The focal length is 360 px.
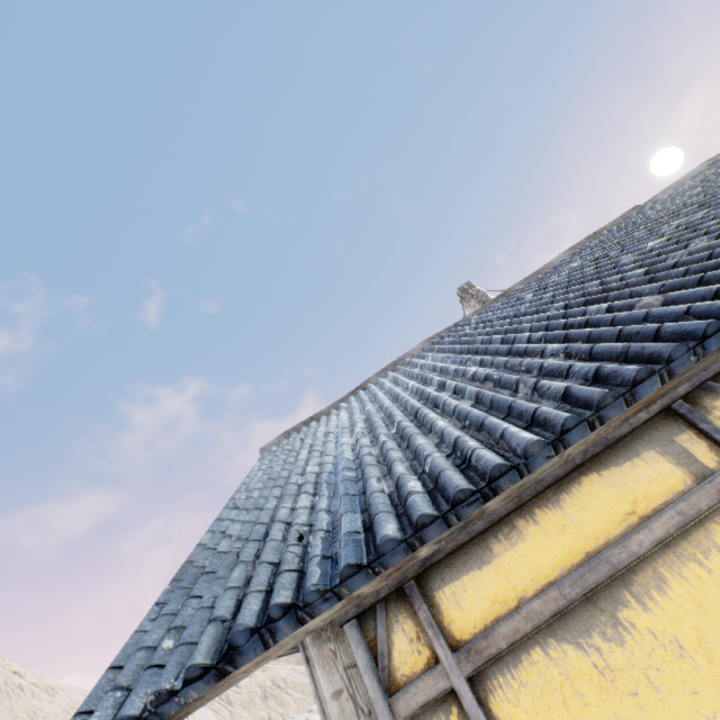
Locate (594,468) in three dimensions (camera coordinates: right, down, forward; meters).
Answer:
(1.29, 0.60, 1.98)

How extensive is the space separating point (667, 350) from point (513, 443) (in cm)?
77

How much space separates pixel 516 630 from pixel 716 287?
1.96 metres

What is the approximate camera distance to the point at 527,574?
183 centimetres

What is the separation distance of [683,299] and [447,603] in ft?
6.80

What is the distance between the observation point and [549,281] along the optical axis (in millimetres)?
4871

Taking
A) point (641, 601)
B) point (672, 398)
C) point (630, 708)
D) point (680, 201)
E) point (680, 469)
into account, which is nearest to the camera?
point (630, 708)

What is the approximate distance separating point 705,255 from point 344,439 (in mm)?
3061

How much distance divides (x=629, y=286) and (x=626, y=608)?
218 cm

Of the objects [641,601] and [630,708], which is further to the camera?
[641,601]

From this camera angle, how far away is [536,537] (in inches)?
74.9

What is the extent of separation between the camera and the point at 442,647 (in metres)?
1.75

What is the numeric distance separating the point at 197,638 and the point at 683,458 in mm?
2619

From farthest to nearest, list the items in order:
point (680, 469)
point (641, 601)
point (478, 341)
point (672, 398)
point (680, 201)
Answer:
point (680, 201), point (478, 341), point (672, 398), point (680, 469), point (641, 601)

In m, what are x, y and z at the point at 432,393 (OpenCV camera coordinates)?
(0.63, 0.29, 3.14)

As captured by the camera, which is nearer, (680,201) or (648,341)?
(648,341)

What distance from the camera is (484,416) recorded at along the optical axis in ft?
6.67

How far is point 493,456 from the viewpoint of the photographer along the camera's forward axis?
1.62 m

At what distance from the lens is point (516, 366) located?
2.56m

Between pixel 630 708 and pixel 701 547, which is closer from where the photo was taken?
pixel 630 708

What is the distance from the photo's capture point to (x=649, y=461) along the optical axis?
1.92 m

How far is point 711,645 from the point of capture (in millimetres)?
1518

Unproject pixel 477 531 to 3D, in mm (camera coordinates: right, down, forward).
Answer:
(639, 933, 1957)
